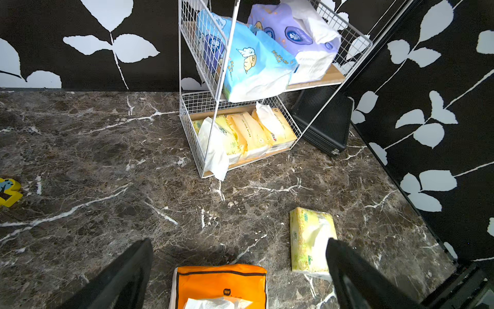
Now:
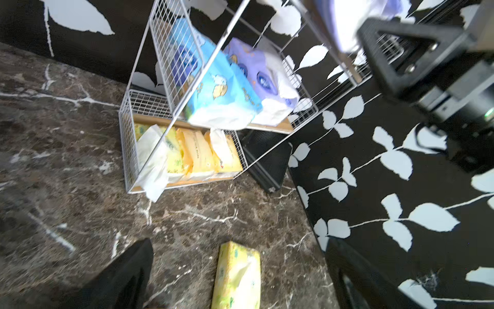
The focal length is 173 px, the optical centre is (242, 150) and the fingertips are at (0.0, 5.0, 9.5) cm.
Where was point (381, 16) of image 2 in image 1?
out of view
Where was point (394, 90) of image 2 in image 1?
out of view
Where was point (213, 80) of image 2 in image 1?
[242, 54]
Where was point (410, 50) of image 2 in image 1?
out of view
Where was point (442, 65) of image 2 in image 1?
out of view
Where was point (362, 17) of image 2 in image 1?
out of view
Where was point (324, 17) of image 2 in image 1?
out of view
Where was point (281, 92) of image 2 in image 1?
[316, 38]
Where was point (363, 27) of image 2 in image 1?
out of view
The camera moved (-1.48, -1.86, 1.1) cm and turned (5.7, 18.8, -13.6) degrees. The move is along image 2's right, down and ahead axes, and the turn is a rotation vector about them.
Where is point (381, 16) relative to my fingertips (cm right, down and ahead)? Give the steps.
In image 1: out of view, so can't triangulate
Estimated depth ~ 17.1 cm
Right of the camera ~ 13.8 cm
Down from the camera ~ -12.3 cm
From the fingertips = (right, down, depth) - fingertips = (13.8, -12.3, 17.1) - (0.0, 5.0, 9.5) = (13.8, -17.3, 7.6) cm
Would the fingertips close on that exact spot? no
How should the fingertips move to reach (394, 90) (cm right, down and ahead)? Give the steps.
In image 1: out of view, so can't triangulate
Estimated depth ~ 17.7 cm
Right of the camera ~ 15.5 cm
Down from the camera ~ -5.7 cm
From the fingertips = (right, down, depth) - fingertips = (15.5, -5.7, 17.7) - (0.0, 5.0, 9.5) = (15.5, -10.7, 8.2) cm
Would the fingertips close on that exact spot? no
